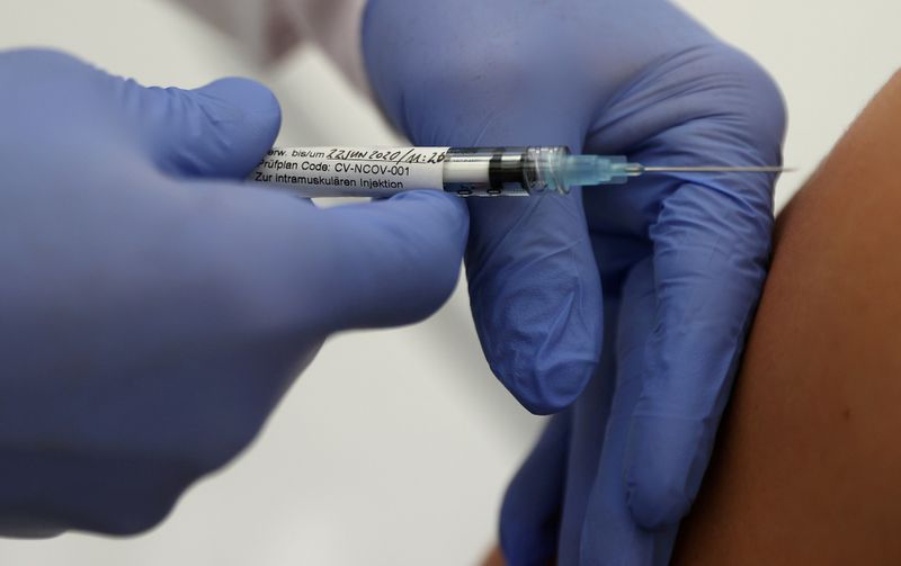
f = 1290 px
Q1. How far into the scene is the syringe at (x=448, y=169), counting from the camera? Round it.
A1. About 21 cm.

